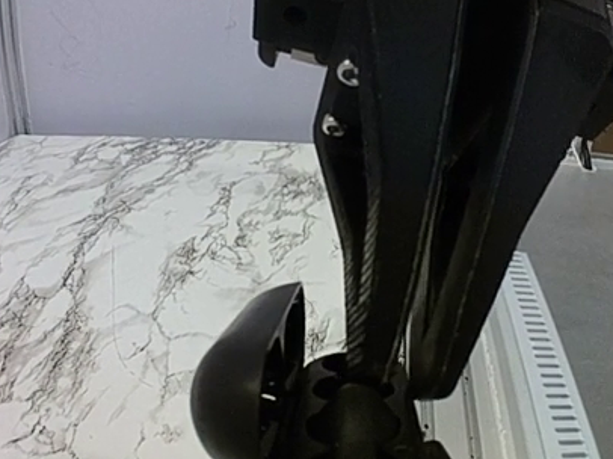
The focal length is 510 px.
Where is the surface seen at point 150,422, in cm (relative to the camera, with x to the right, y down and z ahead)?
(-10.4, 12.6, 31.0)

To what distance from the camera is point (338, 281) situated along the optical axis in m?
0.450

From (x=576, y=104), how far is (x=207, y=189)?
22.33 inches

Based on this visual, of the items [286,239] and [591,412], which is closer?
[591,412]

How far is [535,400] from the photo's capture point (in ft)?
1.053

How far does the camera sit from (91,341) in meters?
0.376

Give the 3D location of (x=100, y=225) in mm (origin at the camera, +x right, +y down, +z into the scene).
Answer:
(-231, -2, 542)

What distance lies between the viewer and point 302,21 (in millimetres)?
130

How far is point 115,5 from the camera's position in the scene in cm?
76.5

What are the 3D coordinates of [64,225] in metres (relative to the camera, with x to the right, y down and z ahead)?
(-0.279, -0.001, 0.543)

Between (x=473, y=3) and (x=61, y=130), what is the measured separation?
0.959 meters

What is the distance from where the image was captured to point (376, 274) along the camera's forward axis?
86 mm

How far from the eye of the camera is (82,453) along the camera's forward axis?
0.928 ft

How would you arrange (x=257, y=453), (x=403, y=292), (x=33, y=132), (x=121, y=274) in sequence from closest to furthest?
(x=257, y=453)
(x=403, y=292)
(x=121, y=274)
(x=33, y=132)

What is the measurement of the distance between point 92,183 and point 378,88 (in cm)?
63.5

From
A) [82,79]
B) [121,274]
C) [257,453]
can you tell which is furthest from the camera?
[82,79]

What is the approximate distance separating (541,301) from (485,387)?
0.418 feet

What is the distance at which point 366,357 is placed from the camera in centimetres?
8.9

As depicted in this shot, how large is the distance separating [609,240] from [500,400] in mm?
297

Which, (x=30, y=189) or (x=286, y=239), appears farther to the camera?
(x=30, y=189)

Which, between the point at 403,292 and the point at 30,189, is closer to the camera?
the point at 403,292

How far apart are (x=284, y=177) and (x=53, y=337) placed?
1.203ft

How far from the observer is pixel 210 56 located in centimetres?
78.1
